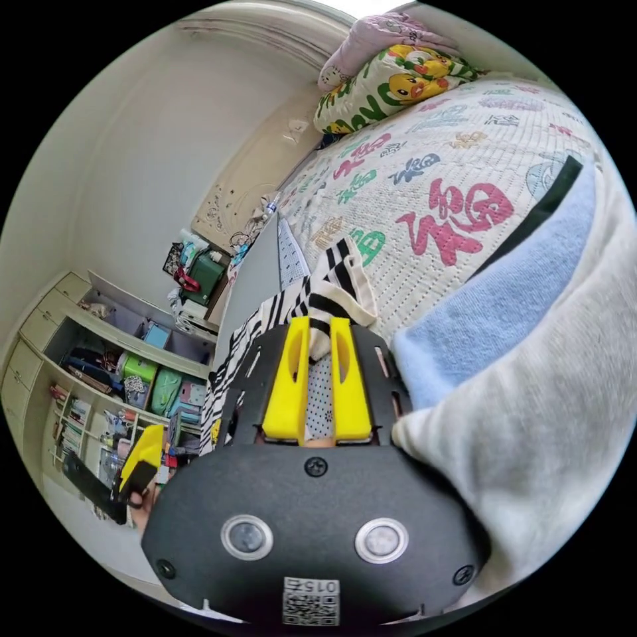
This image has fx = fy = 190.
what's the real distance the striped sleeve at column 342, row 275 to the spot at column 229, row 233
182.1 centimeters.

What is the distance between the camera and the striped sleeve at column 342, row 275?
21.4 centimeters.

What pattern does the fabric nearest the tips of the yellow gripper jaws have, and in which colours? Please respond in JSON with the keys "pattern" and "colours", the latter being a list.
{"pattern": "stripes", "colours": ["black", "white"]}

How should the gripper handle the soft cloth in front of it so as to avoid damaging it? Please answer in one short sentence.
Pinch a fold of the cloth gently between the jaws and lift it slowly without tugging.

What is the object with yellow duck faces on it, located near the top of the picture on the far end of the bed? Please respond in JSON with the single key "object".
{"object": "pillow"}

